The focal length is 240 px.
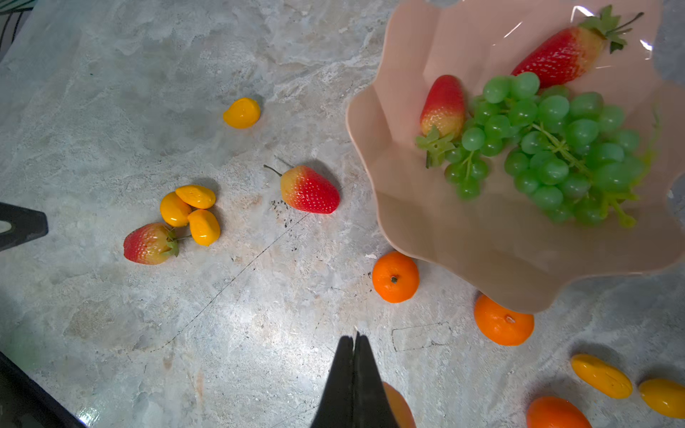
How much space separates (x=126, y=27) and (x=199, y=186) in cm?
25.3

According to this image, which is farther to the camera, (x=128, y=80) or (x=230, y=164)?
(x=128, y=80)

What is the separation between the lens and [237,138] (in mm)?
277

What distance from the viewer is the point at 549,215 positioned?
0.650ft

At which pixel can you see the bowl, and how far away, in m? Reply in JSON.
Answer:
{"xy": [427, 229], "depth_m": 0.198}

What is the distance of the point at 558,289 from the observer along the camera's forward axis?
0.543 ft

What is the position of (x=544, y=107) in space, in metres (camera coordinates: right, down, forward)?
(0.142, -0.072, 0.179)

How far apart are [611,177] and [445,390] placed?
20.2cm

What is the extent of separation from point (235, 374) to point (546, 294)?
0.28 metres

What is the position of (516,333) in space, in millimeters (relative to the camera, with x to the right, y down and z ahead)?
(128, 90, 189)

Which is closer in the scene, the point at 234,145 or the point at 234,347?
the point at 234,347

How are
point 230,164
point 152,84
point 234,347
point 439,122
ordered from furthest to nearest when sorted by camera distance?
point 152,84 > point 230,164 > point 234,347 > point 439,122

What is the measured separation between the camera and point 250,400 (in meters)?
0.24

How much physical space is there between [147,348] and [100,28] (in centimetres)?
39.2

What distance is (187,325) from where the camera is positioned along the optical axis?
254 mm

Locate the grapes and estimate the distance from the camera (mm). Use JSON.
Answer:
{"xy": [548, 148], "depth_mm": 199}

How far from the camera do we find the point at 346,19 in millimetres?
280

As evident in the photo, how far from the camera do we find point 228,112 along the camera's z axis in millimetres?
259

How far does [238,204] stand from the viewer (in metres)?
0.27
